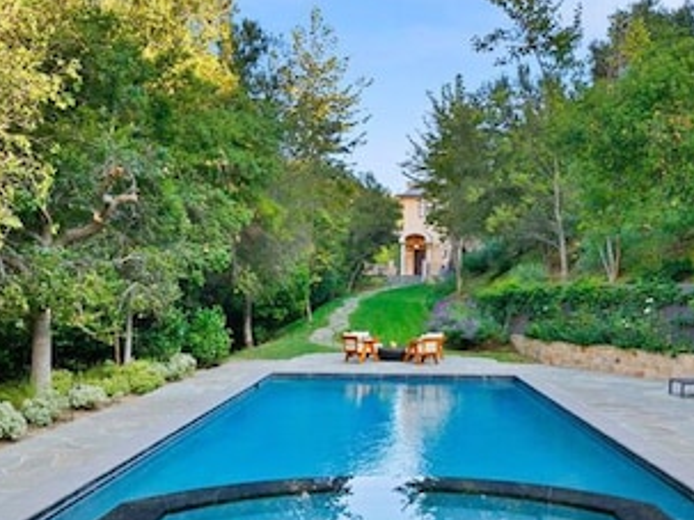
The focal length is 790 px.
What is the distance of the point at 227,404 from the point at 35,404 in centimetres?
323

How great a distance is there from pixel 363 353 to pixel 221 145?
6423 millimetres

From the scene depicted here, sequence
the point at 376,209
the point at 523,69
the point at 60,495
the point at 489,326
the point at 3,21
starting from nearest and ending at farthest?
the point at 60,495 < the point at 3,21 < the point at 489,326 < the point at 523,69 < the point at 376,209

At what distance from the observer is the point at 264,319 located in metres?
25.5

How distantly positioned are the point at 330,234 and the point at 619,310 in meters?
12.0

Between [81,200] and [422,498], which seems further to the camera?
[81,200]

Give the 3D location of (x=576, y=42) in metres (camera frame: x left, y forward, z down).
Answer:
(-7.28, 25.06, -6.84)

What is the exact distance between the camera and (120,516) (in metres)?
5.35

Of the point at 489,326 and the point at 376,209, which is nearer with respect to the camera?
the point at 489,326

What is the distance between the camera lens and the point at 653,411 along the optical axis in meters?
10.9

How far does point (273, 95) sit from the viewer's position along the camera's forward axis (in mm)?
27615

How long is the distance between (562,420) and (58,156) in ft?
25.4

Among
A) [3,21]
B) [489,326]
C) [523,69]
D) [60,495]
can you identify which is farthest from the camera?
[523,69]

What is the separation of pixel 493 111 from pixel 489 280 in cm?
673

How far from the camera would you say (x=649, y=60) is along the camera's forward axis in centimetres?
1916

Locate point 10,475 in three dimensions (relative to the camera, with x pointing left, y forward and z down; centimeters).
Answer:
(295, 720, 191)

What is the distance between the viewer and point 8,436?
9035 mm

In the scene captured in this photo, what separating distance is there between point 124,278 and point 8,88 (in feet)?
14.1

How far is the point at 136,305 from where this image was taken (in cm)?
1230

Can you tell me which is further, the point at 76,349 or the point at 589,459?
the point at 76,349

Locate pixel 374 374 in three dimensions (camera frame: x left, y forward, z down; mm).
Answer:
(-593, 16246, 2377)

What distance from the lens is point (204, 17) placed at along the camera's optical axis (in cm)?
2195

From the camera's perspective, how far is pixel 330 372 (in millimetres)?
16369
